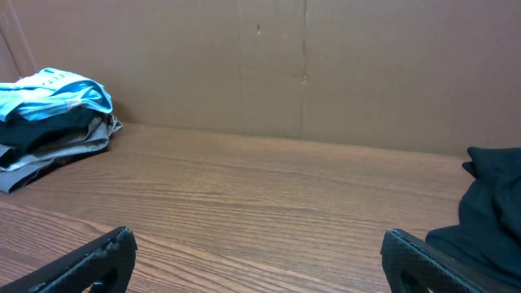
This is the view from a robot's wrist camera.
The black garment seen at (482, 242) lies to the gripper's right.
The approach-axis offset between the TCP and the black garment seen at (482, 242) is 17 cm.
